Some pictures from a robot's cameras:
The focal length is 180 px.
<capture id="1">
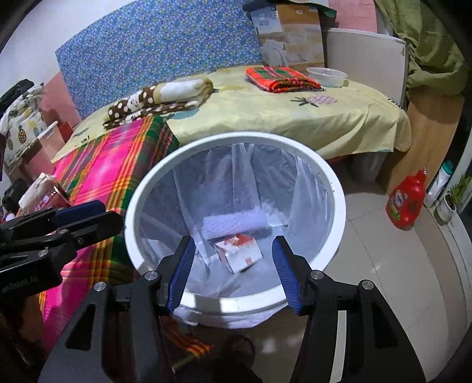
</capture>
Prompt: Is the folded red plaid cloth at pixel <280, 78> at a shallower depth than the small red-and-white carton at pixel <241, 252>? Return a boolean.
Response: False

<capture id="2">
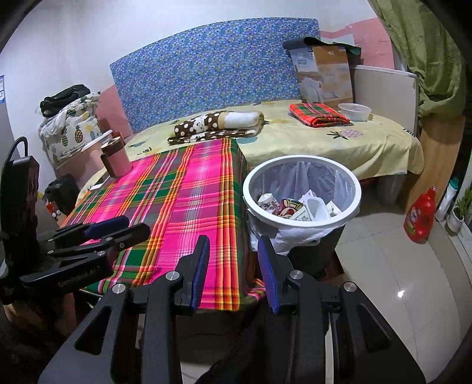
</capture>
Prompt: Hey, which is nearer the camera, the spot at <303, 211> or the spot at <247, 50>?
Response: Looks like the spot at <303, 211>.

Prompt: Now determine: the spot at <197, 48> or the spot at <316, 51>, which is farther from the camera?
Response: The spot at <197, 48> is further.

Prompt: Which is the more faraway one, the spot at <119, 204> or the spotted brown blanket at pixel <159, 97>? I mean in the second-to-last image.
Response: I'd go with the spotted brown blanket at pixel <159, 97>.

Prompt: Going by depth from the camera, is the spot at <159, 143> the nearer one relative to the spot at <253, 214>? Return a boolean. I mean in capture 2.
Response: False

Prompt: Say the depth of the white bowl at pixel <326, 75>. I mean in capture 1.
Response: It's 65.6 centimeters away.

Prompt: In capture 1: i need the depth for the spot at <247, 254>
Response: 25.3 centimeters.

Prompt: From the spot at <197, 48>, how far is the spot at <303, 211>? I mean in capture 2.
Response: The distance is about 153.4 centimeters.

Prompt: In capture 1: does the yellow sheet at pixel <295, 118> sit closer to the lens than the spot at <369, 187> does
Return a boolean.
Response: True

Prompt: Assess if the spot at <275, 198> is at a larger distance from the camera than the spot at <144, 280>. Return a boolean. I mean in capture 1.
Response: True

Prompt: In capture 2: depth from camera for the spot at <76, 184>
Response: Looks like 102.0 centimeters.

